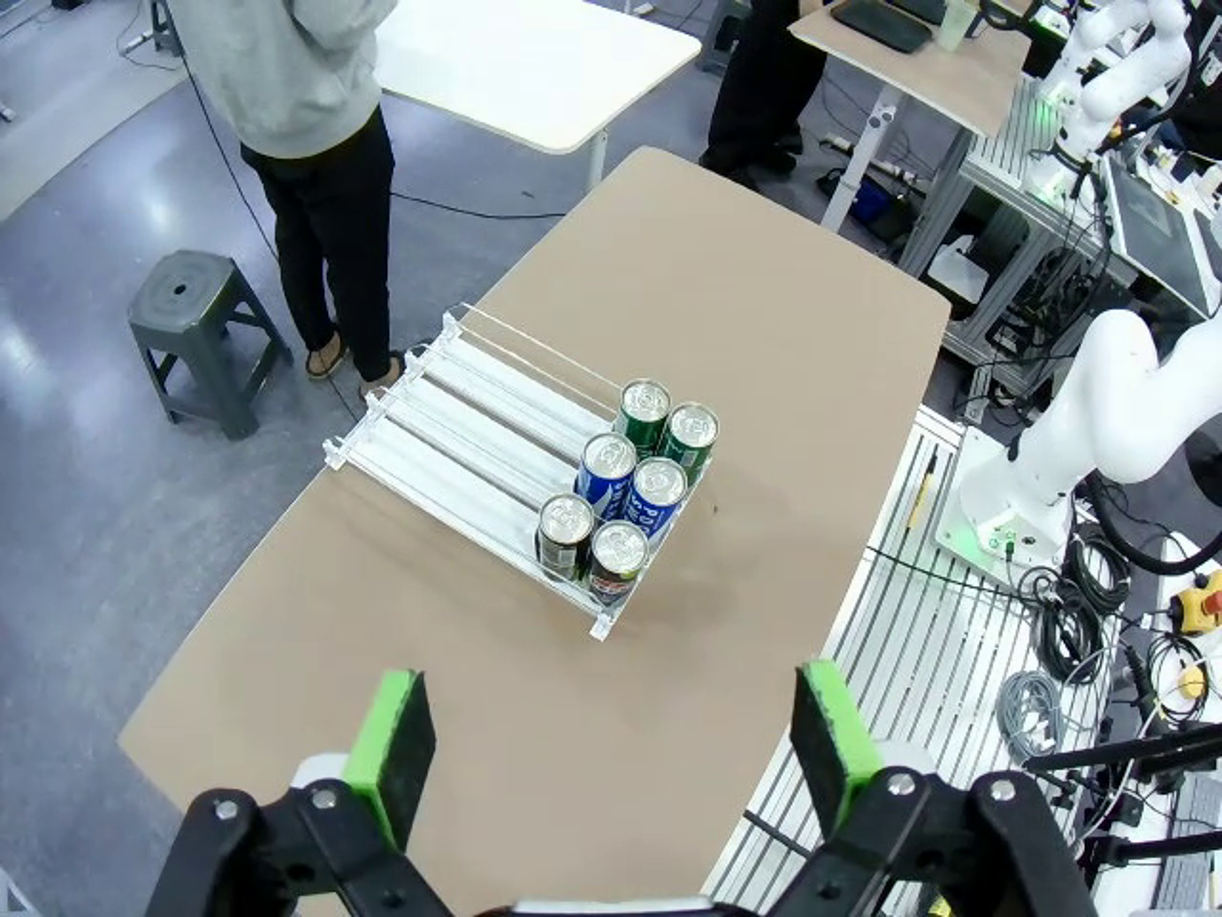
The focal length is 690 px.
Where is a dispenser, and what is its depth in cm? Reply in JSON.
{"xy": [480, 409], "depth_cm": 81.6}
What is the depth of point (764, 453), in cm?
84.2
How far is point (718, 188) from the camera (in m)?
1.080
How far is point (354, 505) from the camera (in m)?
0.739
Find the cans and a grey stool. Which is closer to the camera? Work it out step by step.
Cans: at (621, 488), depth ≈ 66.6 cm
Grey stool: at (193, 325), depth ≈ 137.8 cm
Depths: 66.6 < 137.8
Answer: cans
